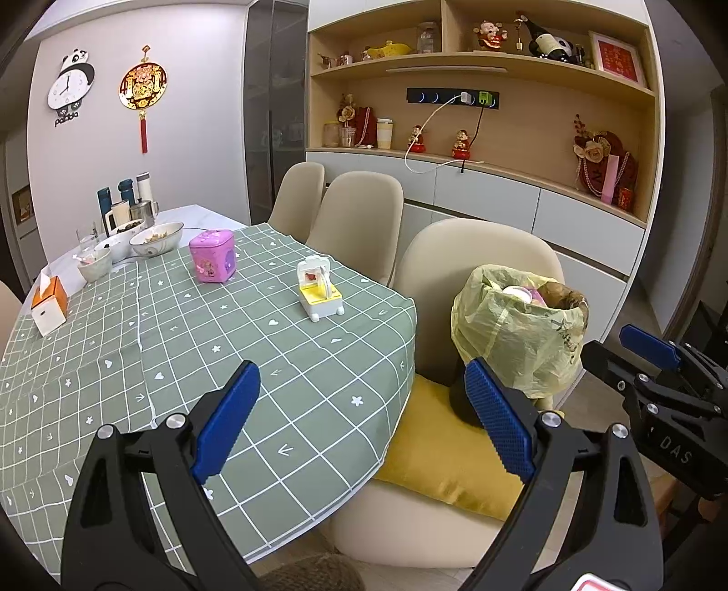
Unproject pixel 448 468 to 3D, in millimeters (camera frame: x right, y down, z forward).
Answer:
(163, 332, 426)

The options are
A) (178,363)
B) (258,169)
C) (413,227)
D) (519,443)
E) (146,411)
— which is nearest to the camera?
(519,443)

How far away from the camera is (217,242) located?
469 mm

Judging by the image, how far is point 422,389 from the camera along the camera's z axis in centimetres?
56.7

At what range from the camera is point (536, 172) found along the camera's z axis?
96.3 cm

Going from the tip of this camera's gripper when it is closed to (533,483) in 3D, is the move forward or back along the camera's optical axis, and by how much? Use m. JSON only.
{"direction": "back", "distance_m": 0.084}

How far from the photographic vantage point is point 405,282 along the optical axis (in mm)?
550

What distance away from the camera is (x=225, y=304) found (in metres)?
0.452

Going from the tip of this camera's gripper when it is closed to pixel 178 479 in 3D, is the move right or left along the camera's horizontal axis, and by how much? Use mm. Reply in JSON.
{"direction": "left", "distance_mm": 45}

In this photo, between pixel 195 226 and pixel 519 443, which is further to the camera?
pixel 195 226

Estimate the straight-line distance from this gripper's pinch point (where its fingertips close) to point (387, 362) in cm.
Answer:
23.6

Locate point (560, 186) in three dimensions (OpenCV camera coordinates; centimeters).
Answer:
(73.9, -38.4, 79.1)

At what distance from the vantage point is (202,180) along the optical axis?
1.803 metres

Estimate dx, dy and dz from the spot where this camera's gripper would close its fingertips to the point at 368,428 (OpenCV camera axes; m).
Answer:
(0.008, 0.115, 0.146)

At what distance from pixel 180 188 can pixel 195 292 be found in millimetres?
1778

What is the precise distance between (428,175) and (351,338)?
88.9 centimetres

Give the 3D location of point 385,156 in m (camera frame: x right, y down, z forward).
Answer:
(0.107, -0.595, 1.140)

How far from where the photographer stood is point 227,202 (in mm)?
2045

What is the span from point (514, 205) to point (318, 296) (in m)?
0.803

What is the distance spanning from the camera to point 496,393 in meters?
0.086

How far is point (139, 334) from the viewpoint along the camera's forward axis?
1.181ft

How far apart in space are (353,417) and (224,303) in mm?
314

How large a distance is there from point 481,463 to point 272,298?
49.3 cm

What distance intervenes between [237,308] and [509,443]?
454 mm

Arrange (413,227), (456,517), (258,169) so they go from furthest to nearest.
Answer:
(258,169) → (413,227) → (456,517)

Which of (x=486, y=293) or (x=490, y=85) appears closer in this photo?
(x=486, y=293)

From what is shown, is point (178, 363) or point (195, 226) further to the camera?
point (195, 226)
